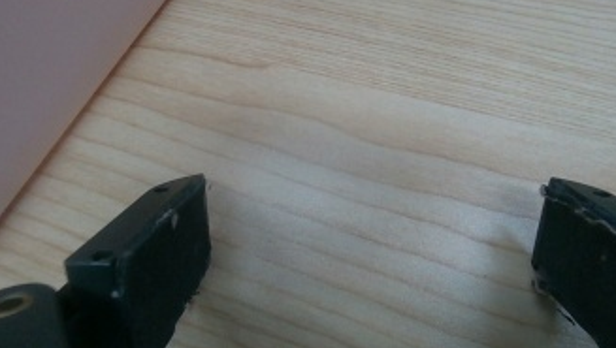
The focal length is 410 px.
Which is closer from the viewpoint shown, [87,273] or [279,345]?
[87,273]

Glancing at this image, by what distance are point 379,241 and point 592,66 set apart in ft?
0.33

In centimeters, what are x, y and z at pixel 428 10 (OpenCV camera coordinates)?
(4.9, -6.6, 16.3)

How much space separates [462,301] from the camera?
0.393 feet

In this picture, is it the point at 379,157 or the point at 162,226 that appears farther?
the point at 379,157

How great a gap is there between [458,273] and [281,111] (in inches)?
3.30

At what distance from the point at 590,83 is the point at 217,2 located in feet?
0.49

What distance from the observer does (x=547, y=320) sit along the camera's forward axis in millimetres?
114

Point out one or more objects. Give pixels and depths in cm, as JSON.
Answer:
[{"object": "box", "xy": [16, 79], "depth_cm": 13.9}]

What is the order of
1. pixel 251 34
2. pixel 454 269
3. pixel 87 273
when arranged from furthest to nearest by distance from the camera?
1. pixel 251 34
2. pixel 454 269
3. pixel 87 273

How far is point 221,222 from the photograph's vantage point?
0.14 m

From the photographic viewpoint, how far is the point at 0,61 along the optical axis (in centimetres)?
13.3

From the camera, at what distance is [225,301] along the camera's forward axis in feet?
0.43

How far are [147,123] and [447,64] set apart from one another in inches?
4.59

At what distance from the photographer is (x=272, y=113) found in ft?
0.51

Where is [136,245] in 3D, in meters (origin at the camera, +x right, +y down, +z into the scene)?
(-0.029, 0.012, 0.071)

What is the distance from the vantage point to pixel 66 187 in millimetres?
159

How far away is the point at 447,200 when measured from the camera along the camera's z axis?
132 mm
